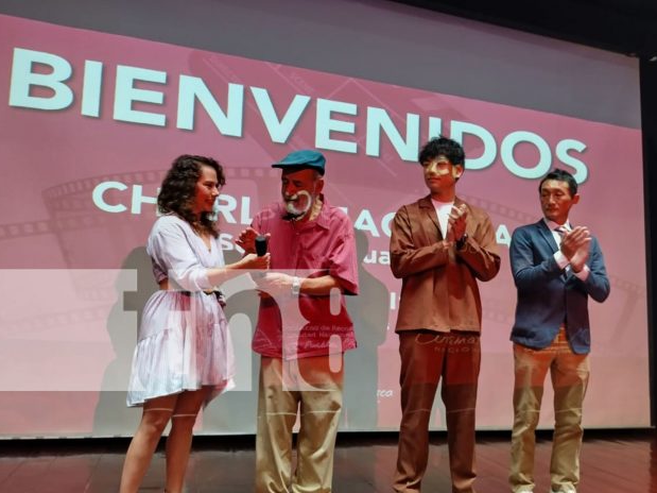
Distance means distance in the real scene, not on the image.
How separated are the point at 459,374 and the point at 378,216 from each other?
5.20 ft

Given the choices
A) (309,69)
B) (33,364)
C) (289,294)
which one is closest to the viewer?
(289,294)

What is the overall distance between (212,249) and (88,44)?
1931 millimetres

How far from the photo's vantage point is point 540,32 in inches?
167

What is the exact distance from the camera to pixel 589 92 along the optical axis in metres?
4.36

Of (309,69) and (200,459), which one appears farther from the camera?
(309,69)

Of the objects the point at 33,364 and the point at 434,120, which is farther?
the point at 434,120

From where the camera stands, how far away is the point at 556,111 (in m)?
4.24

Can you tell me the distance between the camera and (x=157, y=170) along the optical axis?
3.35 meters

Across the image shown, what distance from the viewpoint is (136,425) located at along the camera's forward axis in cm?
322

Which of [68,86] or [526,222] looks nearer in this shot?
[68,86]

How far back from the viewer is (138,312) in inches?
128

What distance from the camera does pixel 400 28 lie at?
3952 mm

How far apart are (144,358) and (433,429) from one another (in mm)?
2361

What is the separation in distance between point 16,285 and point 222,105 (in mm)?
1522

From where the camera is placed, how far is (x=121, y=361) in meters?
3.21

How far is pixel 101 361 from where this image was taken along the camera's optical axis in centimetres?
318

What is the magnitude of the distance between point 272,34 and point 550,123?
6.91ft

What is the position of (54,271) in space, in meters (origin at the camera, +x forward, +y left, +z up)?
(3.14, 1.49, -0.14)

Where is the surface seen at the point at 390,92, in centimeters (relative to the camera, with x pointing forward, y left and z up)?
(384, -41, 103)

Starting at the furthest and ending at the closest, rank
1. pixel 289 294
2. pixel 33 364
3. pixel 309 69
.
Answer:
pixel 309 69 → pixel 33 364 → pixel 289 294

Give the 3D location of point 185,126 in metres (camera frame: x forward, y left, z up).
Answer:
(3.41, 0.85, 0.71)

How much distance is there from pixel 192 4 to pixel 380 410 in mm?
2779
